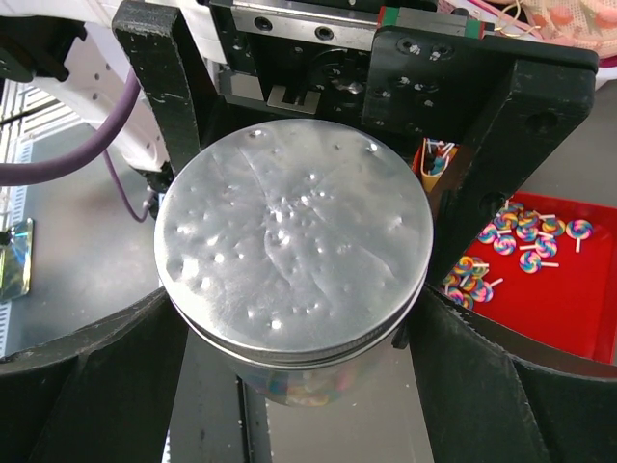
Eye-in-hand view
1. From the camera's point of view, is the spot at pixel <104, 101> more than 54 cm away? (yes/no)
No
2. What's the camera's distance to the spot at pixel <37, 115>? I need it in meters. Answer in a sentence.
The range from the camera to the spot at pixel <37, 115> is 0.884 m.
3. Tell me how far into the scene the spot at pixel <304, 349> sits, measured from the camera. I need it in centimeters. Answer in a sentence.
From the viewpoint of this photo, the spot at pixel <304, 349> is 9.8 cm away.
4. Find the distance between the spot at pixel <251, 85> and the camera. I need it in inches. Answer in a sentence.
The spot at pixel <251, 85> appears at a camera distance of 28.2 in.
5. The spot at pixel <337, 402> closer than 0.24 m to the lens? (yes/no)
No
